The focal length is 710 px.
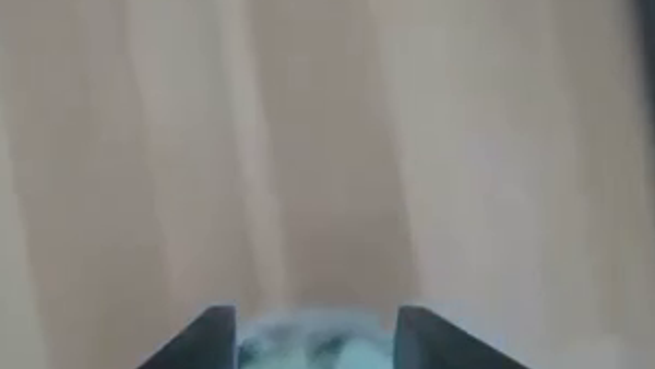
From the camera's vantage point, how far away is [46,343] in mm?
241

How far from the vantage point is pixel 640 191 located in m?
0.279

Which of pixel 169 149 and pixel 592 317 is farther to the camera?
pixel 592 317

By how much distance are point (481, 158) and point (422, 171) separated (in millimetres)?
22

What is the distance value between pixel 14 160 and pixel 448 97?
15.9 cm

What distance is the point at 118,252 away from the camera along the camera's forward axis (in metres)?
0.246

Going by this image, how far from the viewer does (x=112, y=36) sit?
250mm

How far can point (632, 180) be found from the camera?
0.279m

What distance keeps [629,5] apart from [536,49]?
39 millimetres

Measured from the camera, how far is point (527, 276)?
271 millimetres

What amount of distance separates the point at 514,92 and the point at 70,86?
0.161m

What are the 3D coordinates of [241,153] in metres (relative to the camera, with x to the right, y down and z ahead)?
(-0.032, -0.011, 0.255)

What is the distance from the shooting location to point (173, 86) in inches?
9.94

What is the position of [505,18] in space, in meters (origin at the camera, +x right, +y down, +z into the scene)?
(0.064, -0.060, 0.273)

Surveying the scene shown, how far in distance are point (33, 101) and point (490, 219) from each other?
0.561 feet

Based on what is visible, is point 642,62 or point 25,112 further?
point 642,62

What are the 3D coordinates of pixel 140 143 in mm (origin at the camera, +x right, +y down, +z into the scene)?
(-67, -15, 250)

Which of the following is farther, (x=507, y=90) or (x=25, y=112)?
(x=507, y=90)

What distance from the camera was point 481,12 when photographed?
10.70 inches

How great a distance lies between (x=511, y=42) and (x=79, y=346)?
19.2cm

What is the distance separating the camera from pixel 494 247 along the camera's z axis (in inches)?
10.60
